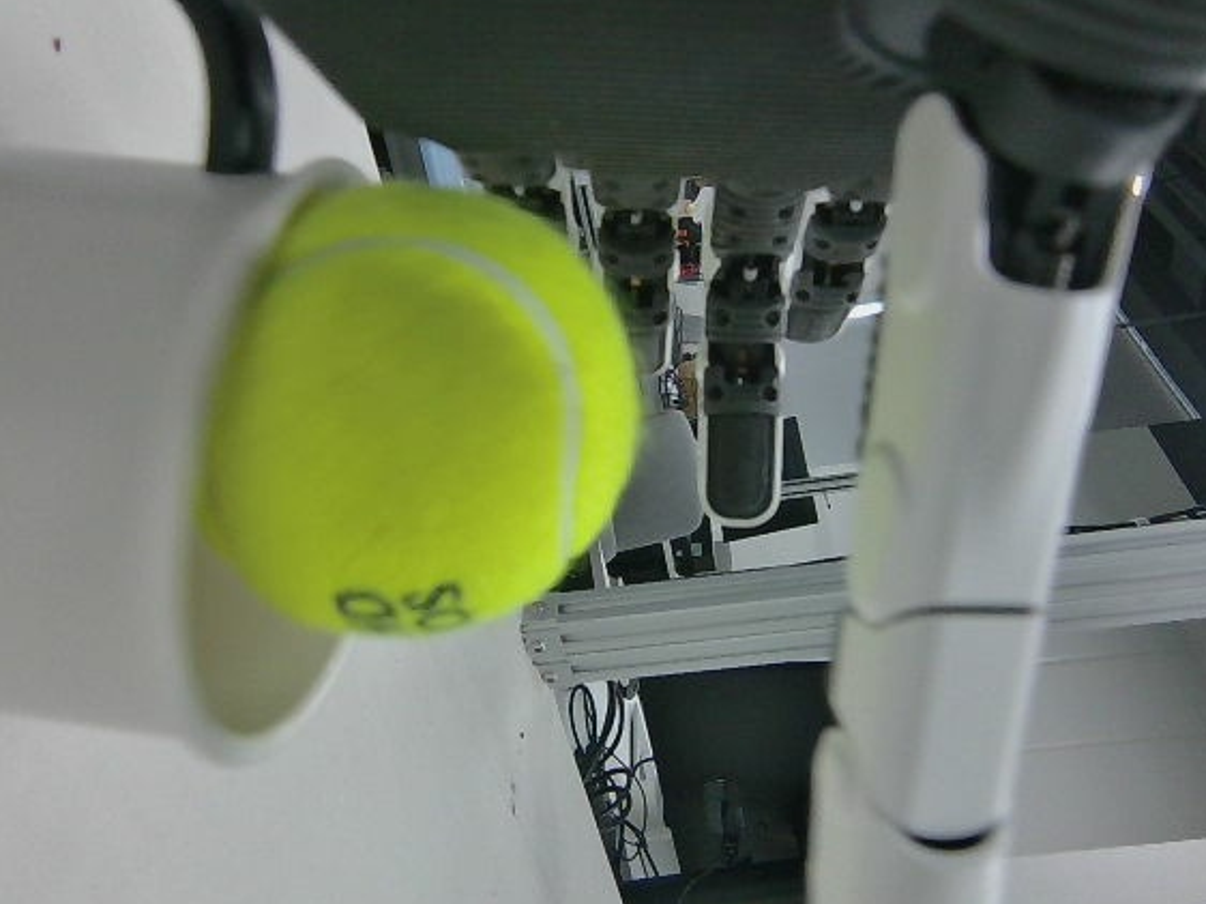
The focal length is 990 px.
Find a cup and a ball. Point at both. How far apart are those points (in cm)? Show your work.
Cup: pixel (78, 452), depth ~ 12.3 cm
Ball: pixel (423, 443), depth ~ 12.4 cm
Offset in the image plane ~ 4.3 cm
Depth offset = 12.4 - 12.3 = 0.1 cm
Total distance = sqrt(offset in the image plane**2 + depth offset**2) = sqrt(4.3**2 + 0.1**2) = 4.3 cm
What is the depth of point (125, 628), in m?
0.131
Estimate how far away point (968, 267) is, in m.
0.076
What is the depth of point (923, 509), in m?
0.086
